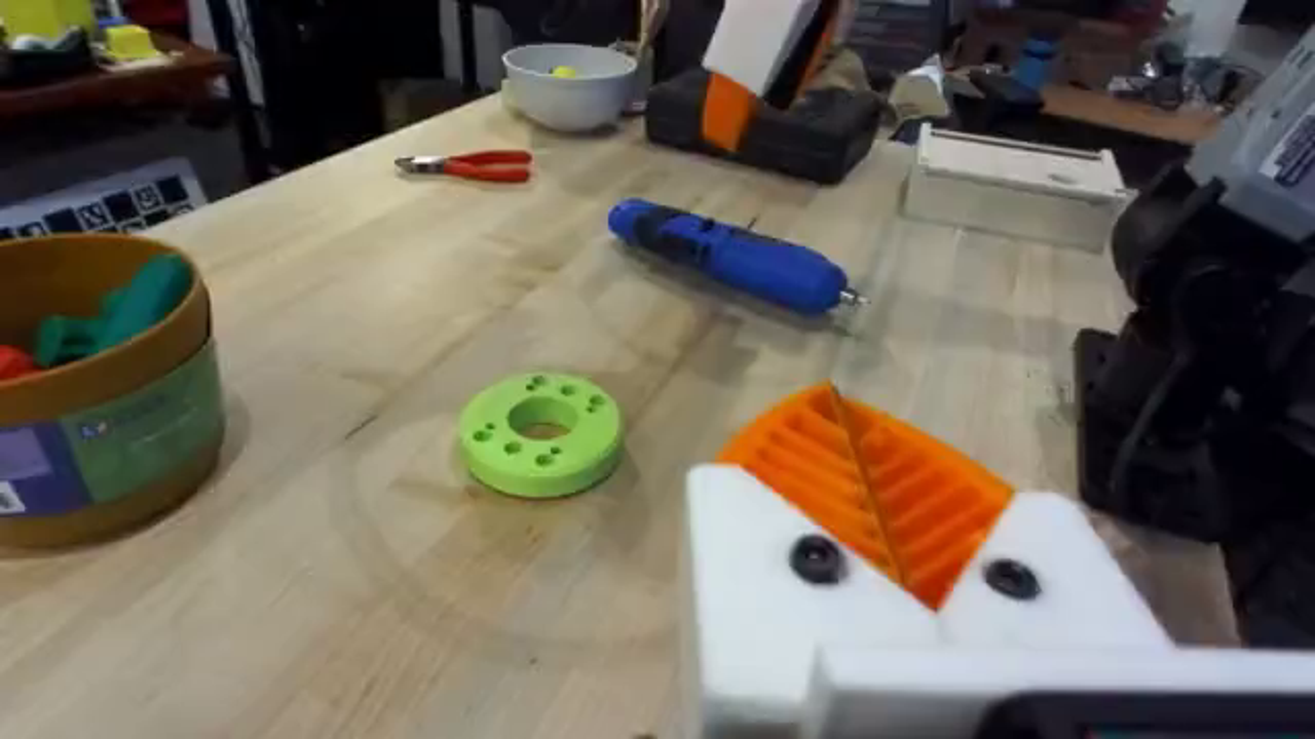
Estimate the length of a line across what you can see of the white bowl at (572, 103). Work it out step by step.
True size ≈ 13.7 cm
Edge pixels: (508, 87), (631, 87)
Size in the image = 631 − 508 = 123 px
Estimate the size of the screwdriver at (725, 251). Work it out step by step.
True size ≈ 21.9 cm
Edge pixels: (612, 208), (862, 303)
Size in the image = √((862 − 612)² + (303 − 208)²) = 267 px
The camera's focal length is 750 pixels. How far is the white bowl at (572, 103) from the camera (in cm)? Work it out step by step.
Distance from the camera = focal length × true size / size in the image = 750 × 13.7 / 123 = 83.5 cm
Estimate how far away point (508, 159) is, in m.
0.76
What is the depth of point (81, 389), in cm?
30.0
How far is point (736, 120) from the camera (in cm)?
37.5
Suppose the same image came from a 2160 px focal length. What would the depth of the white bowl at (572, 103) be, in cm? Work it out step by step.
Distance from the camera = focal length × true size / size in the image = 2160 × 13.7 / 123 = 240.6 cm
